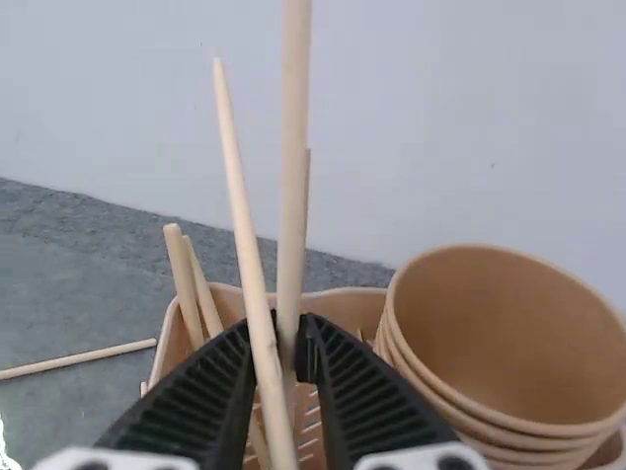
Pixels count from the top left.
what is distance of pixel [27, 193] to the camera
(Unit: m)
About 0.440 metres

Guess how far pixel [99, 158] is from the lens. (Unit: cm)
About 42.7 centimetres

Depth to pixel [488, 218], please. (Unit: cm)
About 39.1 centimetres

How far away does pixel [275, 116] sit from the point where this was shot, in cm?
About 37.3 centimetres

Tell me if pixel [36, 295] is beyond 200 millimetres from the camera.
Yes

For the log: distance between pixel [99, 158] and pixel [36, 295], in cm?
About 14.6 centimetres

